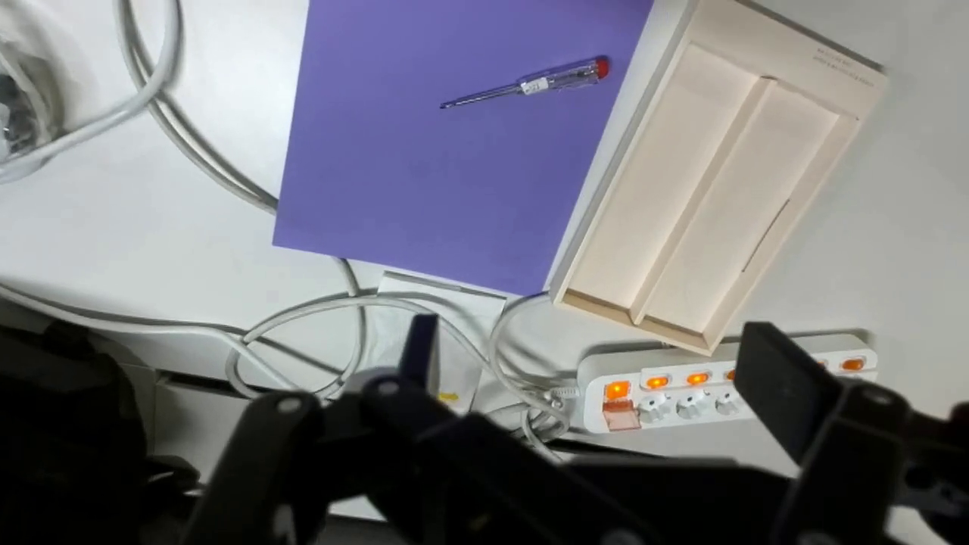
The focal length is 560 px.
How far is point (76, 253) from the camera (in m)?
0.501
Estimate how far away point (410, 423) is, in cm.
10.3
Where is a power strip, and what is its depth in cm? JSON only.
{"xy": [711, 381], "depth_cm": 58.8}
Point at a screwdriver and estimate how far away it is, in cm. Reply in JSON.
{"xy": [537, 85], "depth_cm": 45.4}
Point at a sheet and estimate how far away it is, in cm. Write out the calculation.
Pixel: (424, 182)
Opposite edges: (295, 104), (595, 149)
Apparent size = √((595 − 295)² + (149 − 104)²) = 303 px
Real size ≈ 25.9 cm
Depth = focal length × real size ÷ apparent size = 560 × 25.9 ÷ 303 = 47.9 cm
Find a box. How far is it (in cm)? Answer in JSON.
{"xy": [787, 56], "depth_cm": 44.8}
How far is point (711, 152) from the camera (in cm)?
49.9
